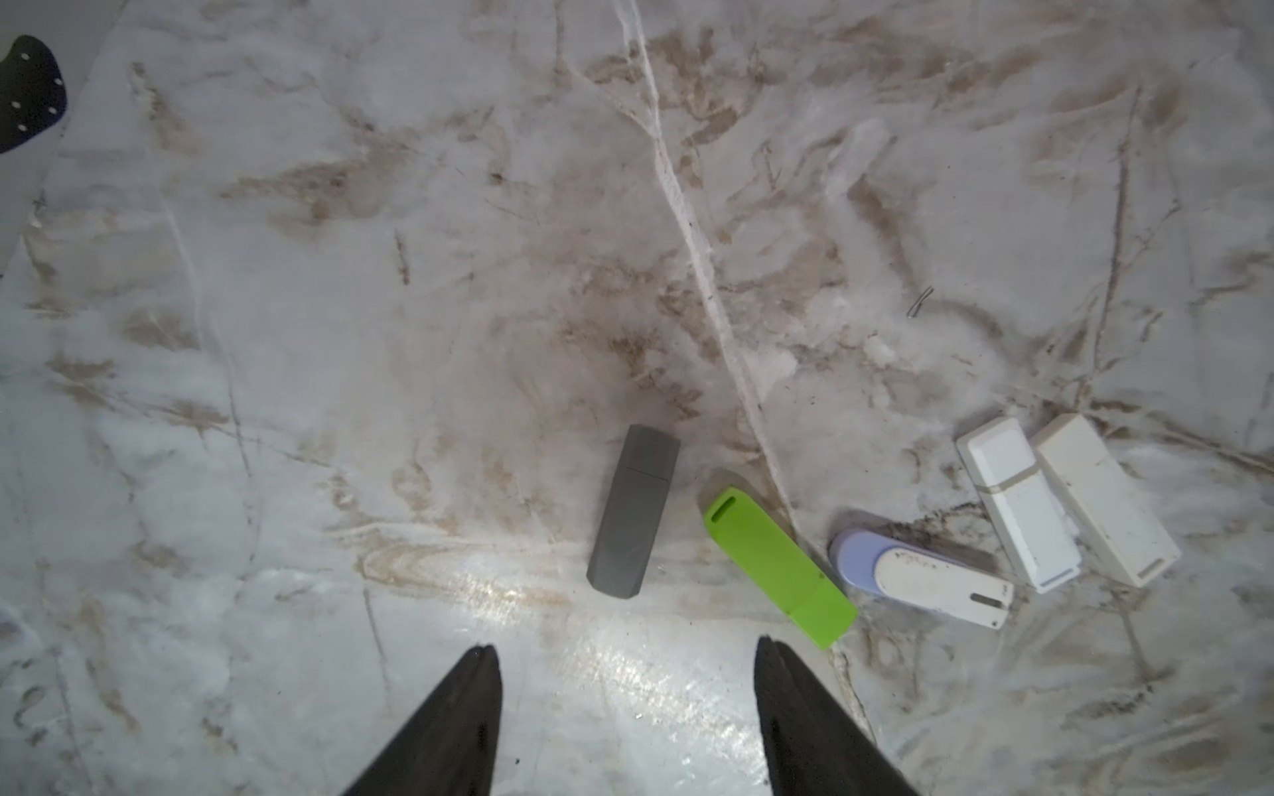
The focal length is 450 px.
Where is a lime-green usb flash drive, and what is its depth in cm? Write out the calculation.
Location: (745, 532)
Edges: (715, 500), (842, 633)
Span in pixels = √((842 - 715)² + (633 - 500)²) = 184 px
Real span ≈ 5.8 cm
Distance from the camera = focal length × real span / span in pixels = 450 × 5.8 / 184 = 14.2 cm
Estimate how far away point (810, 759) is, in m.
0.07
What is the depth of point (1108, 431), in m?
0.15
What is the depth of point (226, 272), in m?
0.15
